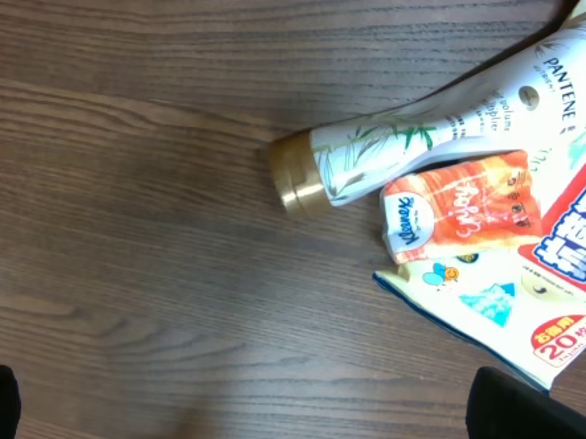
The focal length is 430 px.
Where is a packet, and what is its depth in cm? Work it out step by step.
Pixel: (462, 209)
Endpoints: (450, 166), (466, 252)
Apparent size = sqrt((466 - 450)^2 + (252 - 166)^2) = 87 px
Physical size ≈ 4.8 cm
Distance from the camera = focal length * physical size / apparent size = 430 * 4.8 / 87 = 23.7 cm
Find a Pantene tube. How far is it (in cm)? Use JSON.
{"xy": [527, 105], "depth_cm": 20.1}
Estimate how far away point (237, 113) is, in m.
0.28
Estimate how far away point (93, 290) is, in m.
0.33
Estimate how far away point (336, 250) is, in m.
0.29
